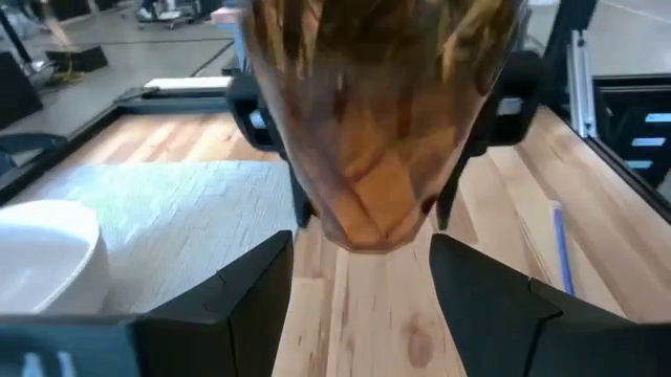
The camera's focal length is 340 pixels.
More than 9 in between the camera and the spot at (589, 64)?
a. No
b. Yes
b
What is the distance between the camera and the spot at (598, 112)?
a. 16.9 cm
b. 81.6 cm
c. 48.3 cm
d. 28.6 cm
c
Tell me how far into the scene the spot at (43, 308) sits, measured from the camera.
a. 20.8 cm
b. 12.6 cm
a
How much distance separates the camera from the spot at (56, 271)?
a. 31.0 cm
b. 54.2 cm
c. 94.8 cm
a
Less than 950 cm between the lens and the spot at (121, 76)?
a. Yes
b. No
a
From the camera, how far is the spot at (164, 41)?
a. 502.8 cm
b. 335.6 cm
a
